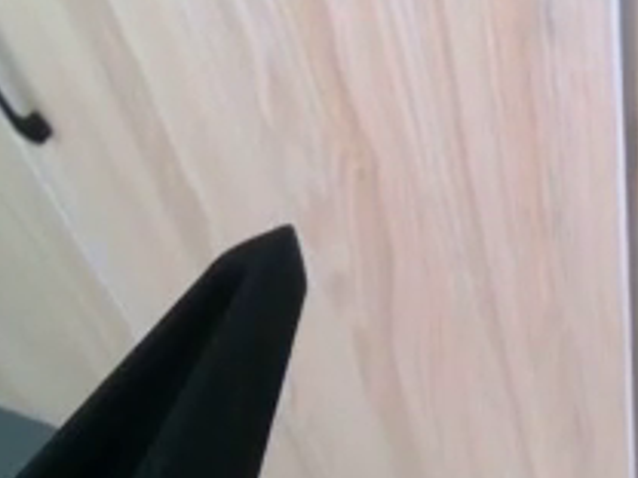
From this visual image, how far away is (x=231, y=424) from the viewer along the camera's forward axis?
0.112 metres

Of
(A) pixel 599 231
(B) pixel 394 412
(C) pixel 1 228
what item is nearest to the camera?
(A) pixel 599 231

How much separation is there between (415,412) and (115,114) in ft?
0.938

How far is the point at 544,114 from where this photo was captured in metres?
0.470

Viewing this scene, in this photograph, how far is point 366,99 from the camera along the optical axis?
1.724 ft

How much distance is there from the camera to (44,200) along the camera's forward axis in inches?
30.42

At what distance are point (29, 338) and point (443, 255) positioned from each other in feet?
1.712

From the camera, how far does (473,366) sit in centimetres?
65.4

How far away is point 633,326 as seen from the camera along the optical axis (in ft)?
1.802

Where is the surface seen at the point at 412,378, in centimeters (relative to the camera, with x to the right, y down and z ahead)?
(6.7, 9.7, 70.0)

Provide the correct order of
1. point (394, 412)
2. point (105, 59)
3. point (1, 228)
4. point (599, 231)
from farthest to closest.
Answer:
point (1, 228) → point (394, 412) → point (105, 59) → point (599, 231)

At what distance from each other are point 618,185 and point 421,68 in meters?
0.110

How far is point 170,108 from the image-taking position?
61.5 cm

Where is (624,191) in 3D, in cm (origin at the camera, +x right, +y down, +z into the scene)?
(14.9, -2.4, 47.7)

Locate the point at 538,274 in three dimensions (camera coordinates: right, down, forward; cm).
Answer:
(12.3, 2.0, 55.5)

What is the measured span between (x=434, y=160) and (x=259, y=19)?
0.110m

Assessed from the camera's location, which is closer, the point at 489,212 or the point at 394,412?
the point at 489,212

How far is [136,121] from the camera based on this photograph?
0.641m

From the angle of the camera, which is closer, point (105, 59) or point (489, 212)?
point (489, 212)

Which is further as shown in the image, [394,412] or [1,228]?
[1,228]

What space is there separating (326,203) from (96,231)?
0.226 metres

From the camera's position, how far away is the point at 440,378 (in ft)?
2.245

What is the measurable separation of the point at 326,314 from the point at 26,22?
24.6 centimetres
